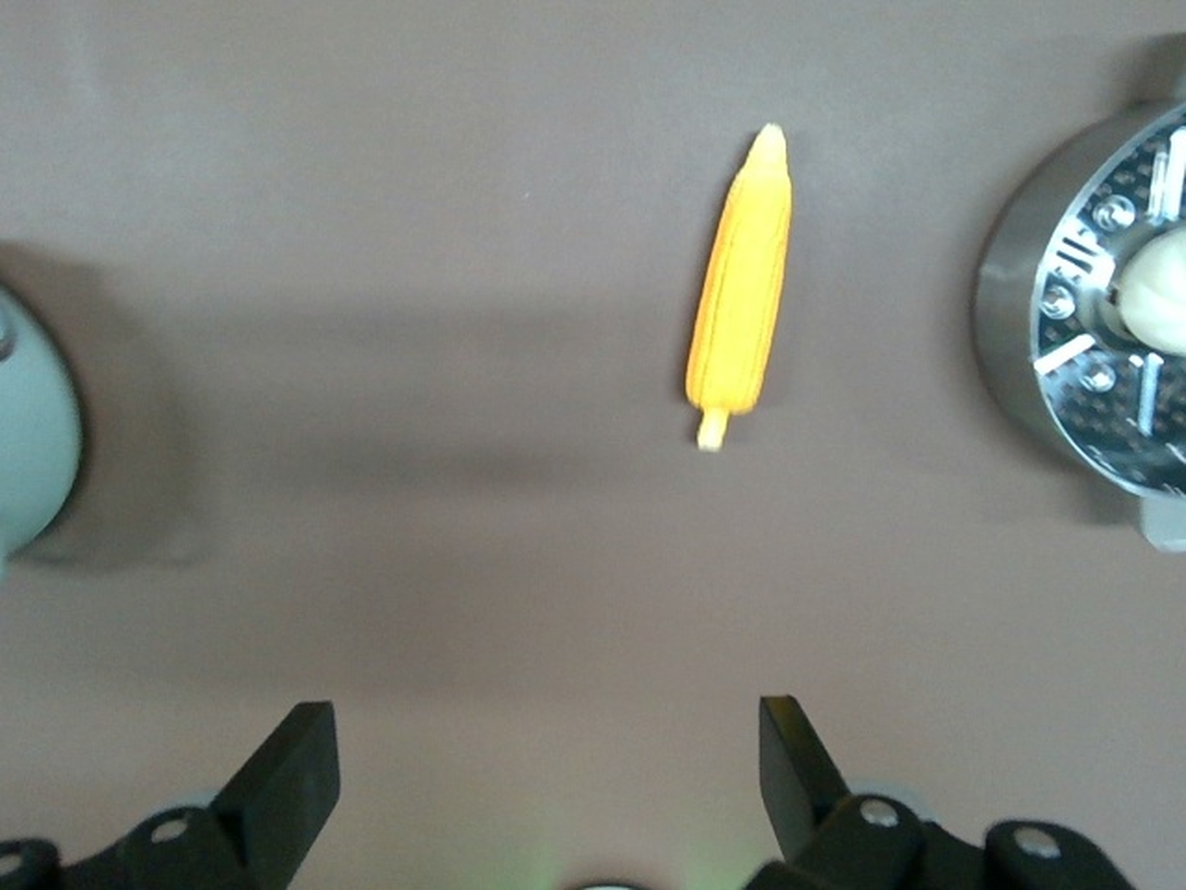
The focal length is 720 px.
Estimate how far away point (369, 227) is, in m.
0.487
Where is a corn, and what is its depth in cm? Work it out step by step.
Pixel: (744, 282)
Edge pixels: (710, 449), (775, 125)
Span in pixels = sqrt((775 - 710)^2 + (449 - 125)^2) = 330 px
Physical span ≈ 20.5 cm
Depth = focal length * physical span / span in pixels = 720 * 20.5 / 330 = 44.7 cm
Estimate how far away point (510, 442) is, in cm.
52.6
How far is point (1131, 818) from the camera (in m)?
0.584
